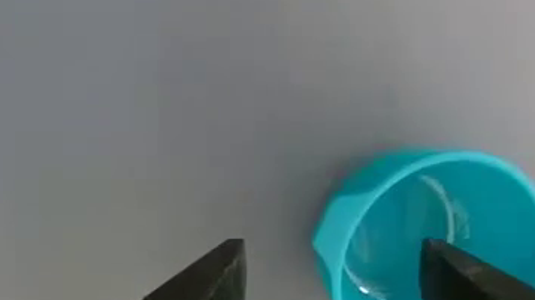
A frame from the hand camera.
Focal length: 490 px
> am I lined up on the teal cup at column 504, row 227 to within 30 mm
Answer in JSON.
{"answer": false}
> After going 20 mm forward, am I still short of the teal cup at column 504, row 227? Answer in JSON.
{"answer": true}
